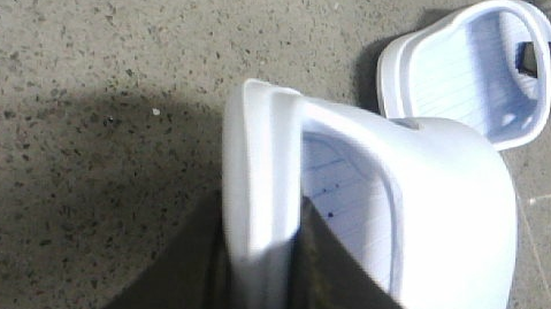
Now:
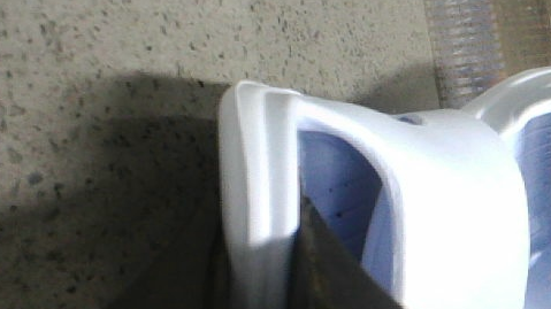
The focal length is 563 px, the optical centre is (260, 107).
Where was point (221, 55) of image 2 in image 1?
[262, 32]
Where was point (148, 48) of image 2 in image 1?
[211, 34]
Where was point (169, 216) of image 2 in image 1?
hidden
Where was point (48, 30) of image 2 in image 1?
[150, 32]
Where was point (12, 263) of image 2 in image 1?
[148, 157]
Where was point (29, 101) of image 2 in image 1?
[145, 72]
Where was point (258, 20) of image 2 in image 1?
[289, 3]
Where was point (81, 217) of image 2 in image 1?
[182, 134]
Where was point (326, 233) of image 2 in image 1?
on the gripper
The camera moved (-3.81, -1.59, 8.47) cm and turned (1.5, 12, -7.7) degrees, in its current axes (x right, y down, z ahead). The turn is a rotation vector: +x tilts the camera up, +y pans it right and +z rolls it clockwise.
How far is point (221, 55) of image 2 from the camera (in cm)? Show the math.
In image 1: (262, 32)
Lens distortion: small
Without the rotation = (262, 32) rotated by (-1.5, -12, 7.7) degrees = (152, 39)
Shift in x = 152 - 221 = -69 px
Pixels from centre = 152 - 260 = -108 px
Depth = (focal length * move right - pixels from centre * move ahead) / shift = (563 * (-3.81) - (-108) * 8.47) / (-69) = (-2145.03 - (-914.76)) / (-69) = -1230.27 / (-69) = 17.8 cm
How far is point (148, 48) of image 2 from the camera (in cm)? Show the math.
In image 1: (211, 34)
Lens distortion: small
Without the rotation = (211, 34) rotated by (-1.5, -12, 7.7) degrees = (99, 32)
Shift in x = 99 - 148 = -49 px
Pixels from centre = 99 - 260 = -161 px
Depth = (focal length * move right - pixels from centre * move ahead) / shift = (563 * (-3.81) - (-161) * 8.47) / (-49) = (-2145.03 - (-1363.67)) / (-49) = -781.36 / (-49) = 15.9 cm
